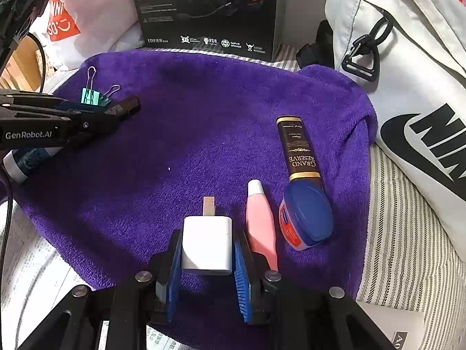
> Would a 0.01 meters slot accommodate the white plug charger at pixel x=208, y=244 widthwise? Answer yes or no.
no
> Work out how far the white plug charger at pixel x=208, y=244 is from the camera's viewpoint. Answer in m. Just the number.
0.103
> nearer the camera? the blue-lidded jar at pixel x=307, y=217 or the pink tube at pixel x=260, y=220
blue-lidded jar
